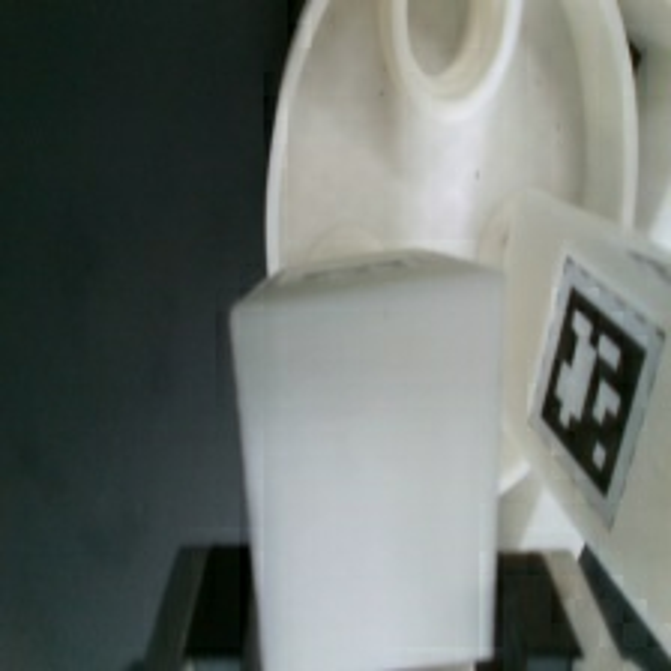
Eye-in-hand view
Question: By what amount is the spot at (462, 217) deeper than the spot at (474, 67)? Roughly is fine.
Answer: approx. 1 inch

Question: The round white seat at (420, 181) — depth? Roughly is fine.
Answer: approx. 6 inches

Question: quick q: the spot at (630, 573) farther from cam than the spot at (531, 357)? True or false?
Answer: false

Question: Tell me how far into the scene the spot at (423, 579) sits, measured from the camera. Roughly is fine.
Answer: approx. 3 inches

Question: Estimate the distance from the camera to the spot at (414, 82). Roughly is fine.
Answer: approx. 5 inches

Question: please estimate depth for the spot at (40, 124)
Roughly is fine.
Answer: approx. 5 inches

